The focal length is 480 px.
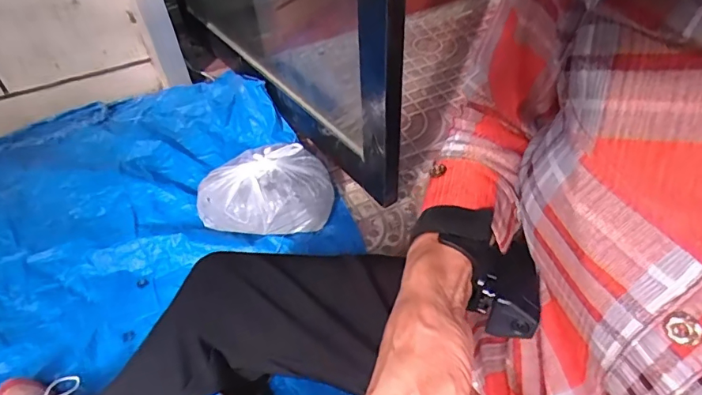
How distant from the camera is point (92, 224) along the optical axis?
3.344ft

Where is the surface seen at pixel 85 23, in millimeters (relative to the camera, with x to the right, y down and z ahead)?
(-619, -407, 1129)

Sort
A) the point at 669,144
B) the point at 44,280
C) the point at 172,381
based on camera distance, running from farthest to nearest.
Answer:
1. the point at 44,280
2. the point at 172,381
3. the point at 669,144

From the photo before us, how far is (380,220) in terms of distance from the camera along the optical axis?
102.4cm

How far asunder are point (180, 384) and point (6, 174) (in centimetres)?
83.5

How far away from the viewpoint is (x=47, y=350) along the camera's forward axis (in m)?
0.851

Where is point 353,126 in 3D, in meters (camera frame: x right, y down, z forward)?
(0.006, -0.164, 1.123)

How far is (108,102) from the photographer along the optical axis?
4.281ft

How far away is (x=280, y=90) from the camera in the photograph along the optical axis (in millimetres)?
1101

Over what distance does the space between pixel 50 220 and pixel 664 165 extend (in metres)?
1.144

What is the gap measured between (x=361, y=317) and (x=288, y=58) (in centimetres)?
104.8

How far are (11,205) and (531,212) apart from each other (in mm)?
1166

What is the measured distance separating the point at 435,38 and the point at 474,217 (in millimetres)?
1364

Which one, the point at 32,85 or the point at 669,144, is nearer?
the point at 669,144

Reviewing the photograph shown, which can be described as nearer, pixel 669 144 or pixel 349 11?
pixel 669 144

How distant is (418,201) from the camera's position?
1051 millimetres

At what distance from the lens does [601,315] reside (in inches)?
8.54

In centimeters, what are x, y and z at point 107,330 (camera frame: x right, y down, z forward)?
(-43.8, 23.9, 86.9)

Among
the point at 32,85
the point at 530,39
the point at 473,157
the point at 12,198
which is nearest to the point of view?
the point at 530,39

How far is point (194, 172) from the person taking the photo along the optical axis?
1.110m

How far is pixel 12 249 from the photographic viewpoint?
3.265ft

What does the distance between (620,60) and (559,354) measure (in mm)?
191
